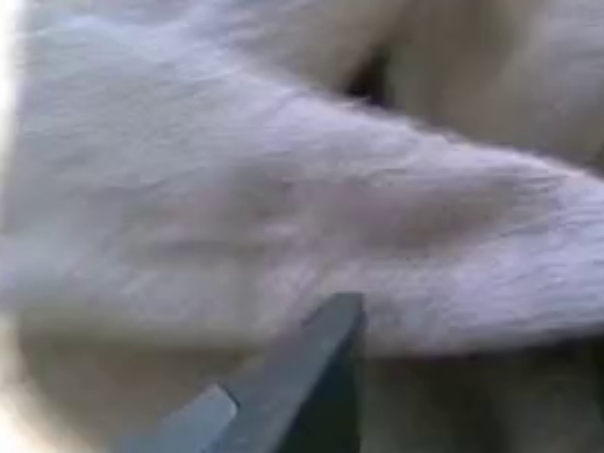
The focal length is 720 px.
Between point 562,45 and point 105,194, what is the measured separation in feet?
0.30

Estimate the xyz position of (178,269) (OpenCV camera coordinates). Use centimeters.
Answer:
(-2.0, 0.7, 12.8)

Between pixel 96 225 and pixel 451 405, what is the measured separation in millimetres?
71

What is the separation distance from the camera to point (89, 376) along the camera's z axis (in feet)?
0.47

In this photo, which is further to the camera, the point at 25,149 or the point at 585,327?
the point at 25,149

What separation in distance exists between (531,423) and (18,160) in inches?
4.21

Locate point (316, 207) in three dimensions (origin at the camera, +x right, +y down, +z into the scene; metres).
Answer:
(0.003, -0.003, 0.117)

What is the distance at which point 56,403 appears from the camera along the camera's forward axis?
5.78 inches

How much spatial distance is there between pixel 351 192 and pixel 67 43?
7.5 centimetres

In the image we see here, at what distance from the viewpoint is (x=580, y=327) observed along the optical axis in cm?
8.6

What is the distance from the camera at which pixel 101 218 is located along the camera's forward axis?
0.14m

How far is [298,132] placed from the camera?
0.398ft

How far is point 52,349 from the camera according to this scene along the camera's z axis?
14.4 centimetres

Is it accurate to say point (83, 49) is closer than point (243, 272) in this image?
No

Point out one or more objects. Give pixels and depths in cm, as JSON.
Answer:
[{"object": "heaped grey towel", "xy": [471, 176], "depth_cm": 10.3}]

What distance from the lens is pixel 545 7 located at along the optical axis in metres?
0.14

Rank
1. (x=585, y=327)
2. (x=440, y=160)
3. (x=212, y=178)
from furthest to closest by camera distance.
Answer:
(x=212, y=178) > (x=440, y=160) > (x=585, y=327)

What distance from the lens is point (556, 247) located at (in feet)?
0.31
